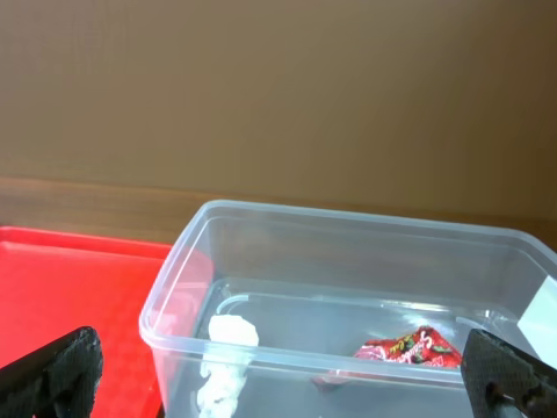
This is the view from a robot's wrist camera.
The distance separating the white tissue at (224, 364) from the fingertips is one hundred twenty-one millimetres.
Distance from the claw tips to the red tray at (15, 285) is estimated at three hundred ninety millimetres.
